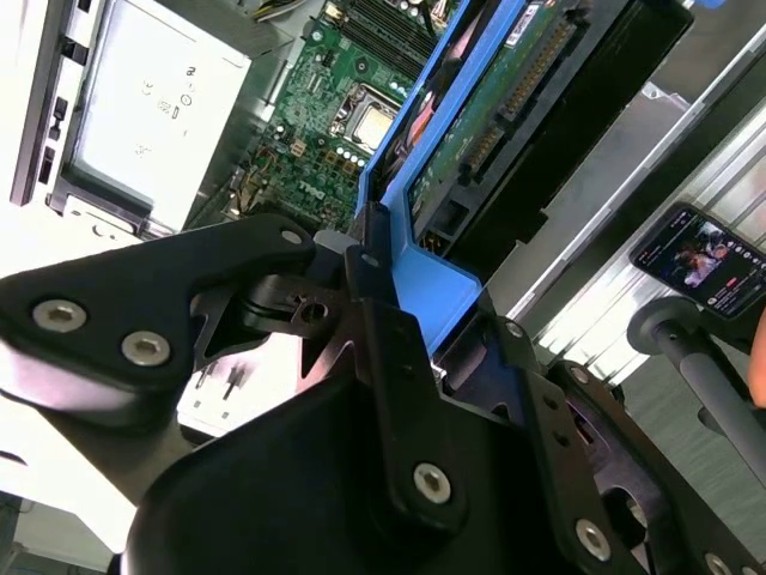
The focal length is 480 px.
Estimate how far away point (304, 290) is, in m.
0.105
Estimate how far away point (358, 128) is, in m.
0.424
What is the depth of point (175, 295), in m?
0.078
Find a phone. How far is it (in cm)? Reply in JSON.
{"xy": [687, 250], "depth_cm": 49.4}
